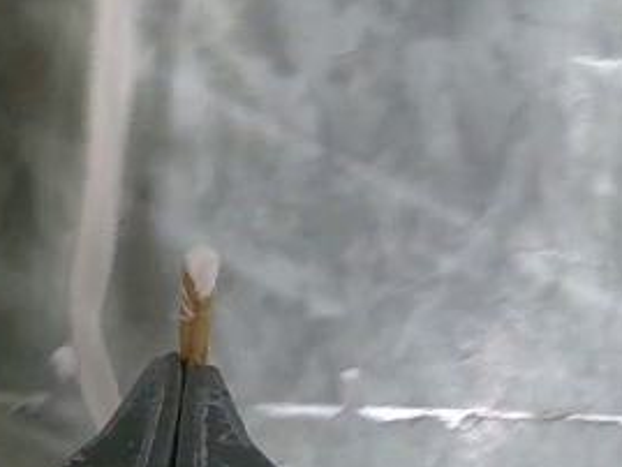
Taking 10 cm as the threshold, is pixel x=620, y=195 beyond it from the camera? Yes.
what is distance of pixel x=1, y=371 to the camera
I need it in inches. 7.5 in.
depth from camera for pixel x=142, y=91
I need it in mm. 191 mm.
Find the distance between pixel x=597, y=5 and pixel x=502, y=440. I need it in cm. 9.5 cm.
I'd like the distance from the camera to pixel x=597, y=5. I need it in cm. 19.9 cm.
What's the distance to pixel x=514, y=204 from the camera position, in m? 0.199 m.
